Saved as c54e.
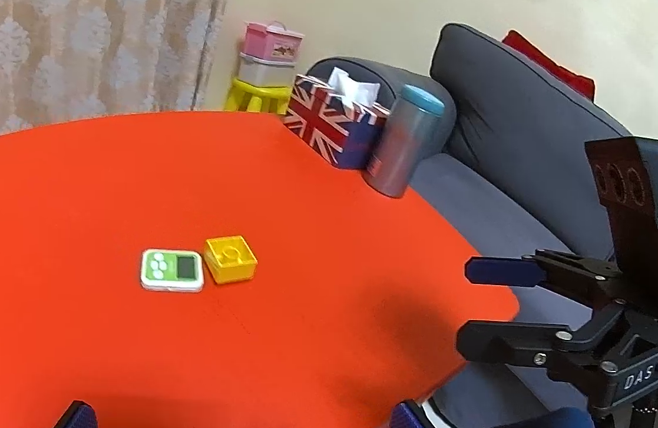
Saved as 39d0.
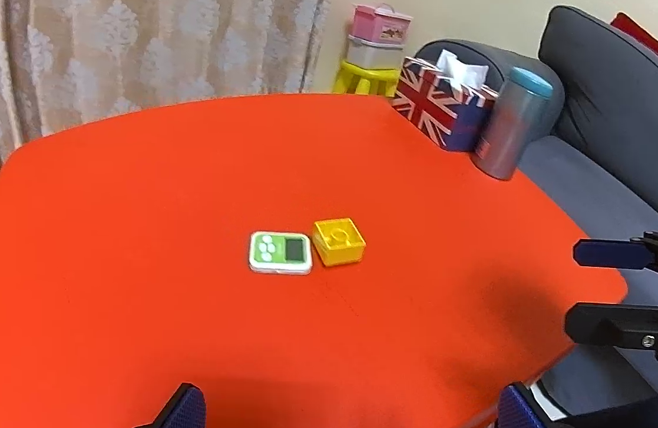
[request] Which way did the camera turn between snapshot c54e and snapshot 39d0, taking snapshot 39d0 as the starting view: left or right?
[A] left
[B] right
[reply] B
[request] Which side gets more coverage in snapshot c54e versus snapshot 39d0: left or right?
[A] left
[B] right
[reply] B
